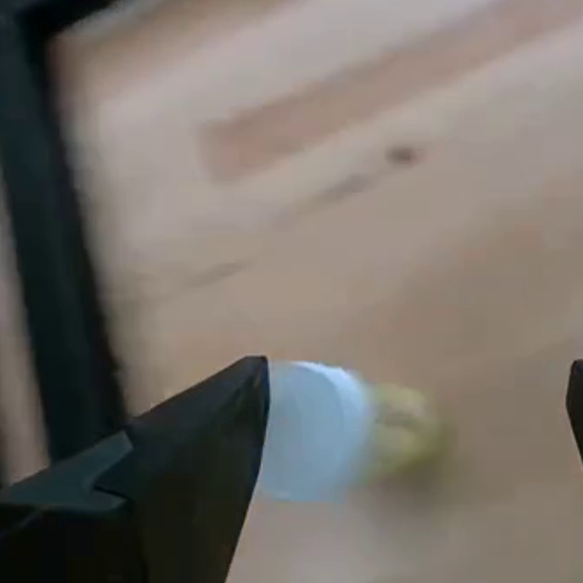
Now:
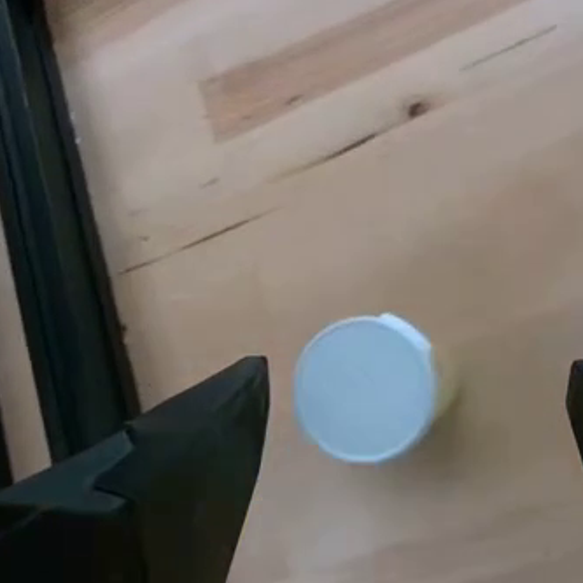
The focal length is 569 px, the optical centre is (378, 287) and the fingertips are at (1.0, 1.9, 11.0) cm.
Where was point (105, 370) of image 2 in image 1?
[98, 406]
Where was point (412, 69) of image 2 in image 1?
[400, 118]
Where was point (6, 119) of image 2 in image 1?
[17, 165]
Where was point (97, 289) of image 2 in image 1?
[93, 328]
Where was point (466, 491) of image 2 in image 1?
[455, 519]
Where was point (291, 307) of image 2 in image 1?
[280, 345]
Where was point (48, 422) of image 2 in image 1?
[41, 455]
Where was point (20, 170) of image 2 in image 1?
[30, 213]
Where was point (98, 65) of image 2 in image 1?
[108, 113]
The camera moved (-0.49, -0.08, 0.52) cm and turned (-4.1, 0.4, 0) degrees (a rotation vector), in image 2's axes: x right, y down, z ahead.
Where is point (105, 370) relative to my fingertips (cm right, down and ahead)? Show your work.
Match in image 1: (98, 406)
Lens distortion: small
Corrected for the turn = (98, 406) rotated by (4.1, -0.4, 0) degrees = (97, 364)
Shift in x = 97 − 105 = -8 px, too small to triangulate
Estimated depth ≈ 17.7 cm
Right of the camera = (x − centre x) × depth ÷ focal length = (105 − 378) × 17.7 ÷ 569 = -8.5 cm
Down from the camera = (y − centre y) × depth ÷ focal length = (370 − 287) × 17.7 ÷ 569 = 2.6 cm
Offset = (right, down, depth) − fingertips = (-8.5, 2.6, 17.7) − (1.0, 1.9, 11.0) = (-9.5, 0.7, 6.7) cm
If I closed now, would that point be between the fingertips? no
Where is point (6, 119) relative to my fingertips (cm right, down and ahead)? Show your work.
Match in image 1: (17, 165)
Lens distortion: small
Corrected for the turn = (17, 165) rotated by (4.1, -0.4, 0) degrees = (5, 121)
Shift in y = 121 − 119 = 2 px, too small to triangulate
Estimated depth ≈ 19.6 cm
Right of the camera ≈ -13.0 cm
Down from the camera ≈ -5.9 cm
Offset = (right, down, depth) − fingertips = (-13.0, -5.9, 19.6) − (1.0, 1.9, 11.0) = (-14.0, -7.8, 8.6) cm
If I closed now, would that point be between the fingertips? no
